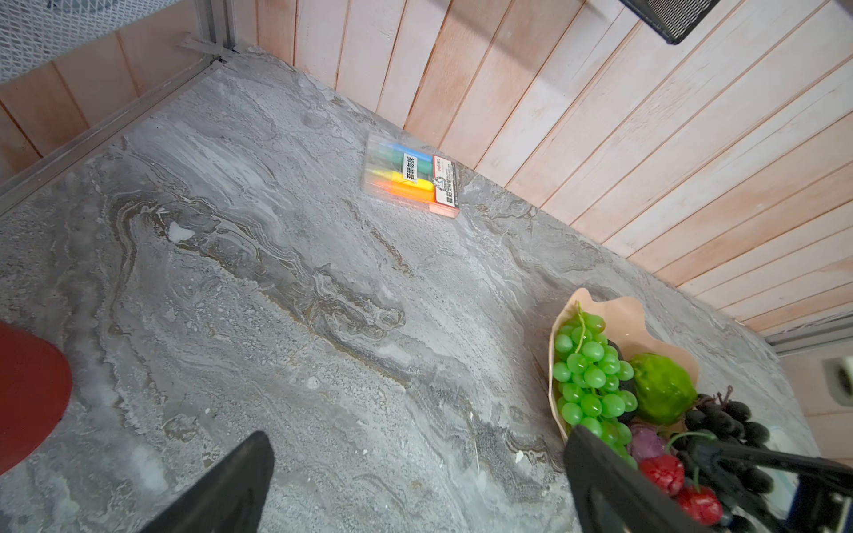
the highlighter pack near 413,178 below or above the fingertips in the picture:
Above.
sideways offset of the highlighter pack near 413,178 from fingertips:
0.8 centimetres left.
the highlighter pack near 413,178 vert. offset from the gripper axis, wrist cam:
1.2 centimetres up.
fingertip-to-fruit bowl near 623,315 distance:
37.4 centimetres.
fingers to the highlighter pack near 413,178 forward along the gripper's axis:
34.8 centimetres.
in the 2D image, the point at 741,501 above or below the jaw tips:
Below.
